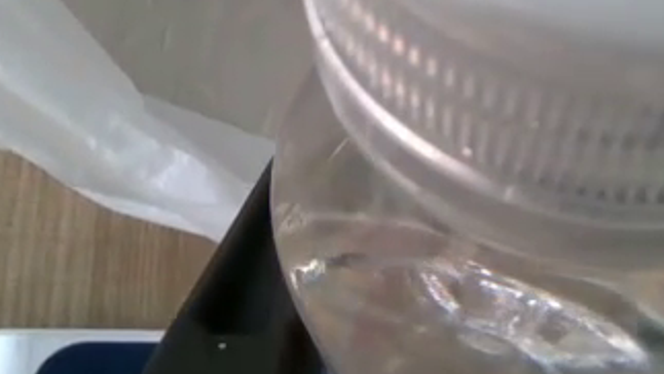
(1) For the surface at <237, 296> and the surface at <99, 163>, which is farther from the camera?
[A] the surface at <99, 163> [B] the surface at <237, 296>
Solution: [A] the surface at <99, 163>
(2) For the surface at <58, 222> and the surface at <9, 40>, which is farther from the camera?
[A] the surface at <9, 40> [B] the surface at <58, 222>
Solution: [B] the surface at <58, 222>
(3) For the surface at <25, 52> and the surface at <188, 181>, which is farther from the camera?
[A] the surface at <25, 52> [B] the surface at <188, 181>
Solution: [B] the surface at <188, 181>
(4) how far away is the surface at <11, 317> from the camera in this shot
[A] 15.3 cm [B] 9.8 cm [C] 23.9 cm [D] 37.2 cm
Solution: [C] 23.9 cm
